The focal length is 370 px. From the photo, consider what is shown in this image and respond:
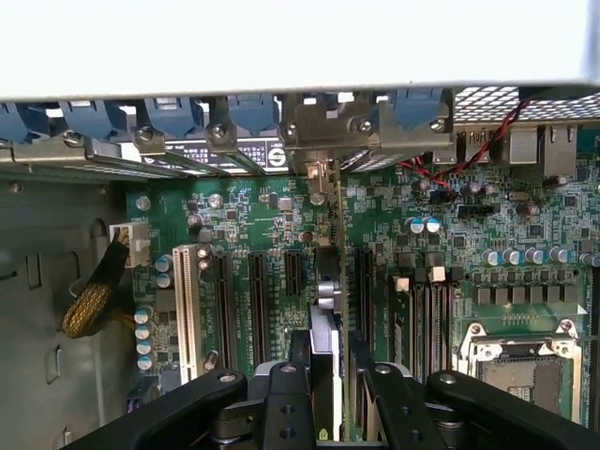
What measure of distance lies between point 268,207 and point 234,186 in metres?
0.023

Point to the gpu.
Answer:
(327, 320)

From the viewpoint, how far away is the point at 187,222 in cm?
21.2

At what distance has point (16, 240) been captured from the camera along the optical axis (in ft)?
0.456

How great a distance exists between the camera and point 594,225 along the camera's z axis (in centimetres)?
21.7

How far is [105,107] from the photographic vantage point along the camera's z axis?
88mm

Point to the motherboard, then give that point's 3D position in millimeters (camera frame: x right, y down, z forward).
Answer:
(441,254), at (83, 15, 215)

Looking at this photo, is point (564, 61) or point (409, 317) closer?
point (564, 61)

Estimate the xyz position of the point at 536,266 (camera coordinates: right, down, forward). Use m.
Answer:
(0.141, 0.022, 0.218)

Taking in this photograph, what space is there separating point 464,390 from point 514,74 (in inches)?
2.97

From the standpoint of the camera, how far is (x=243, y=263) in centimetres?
21.6

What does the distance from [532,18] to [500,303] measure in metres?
0.189

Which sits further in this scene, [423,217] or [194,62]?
[423,217]

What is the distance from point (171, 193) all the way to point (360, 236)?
0.368ft

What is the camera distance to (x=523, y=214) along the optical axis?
214 millimetres

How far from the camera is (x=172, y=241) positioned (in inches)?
8.44

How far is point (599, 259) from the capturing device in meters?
0.214

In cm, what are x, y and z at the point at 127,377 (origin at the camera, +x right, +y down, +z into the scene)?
(-10.2, 8.8, 21.7)

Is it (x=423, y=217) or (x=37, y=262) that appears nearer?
(x=37, y=262)
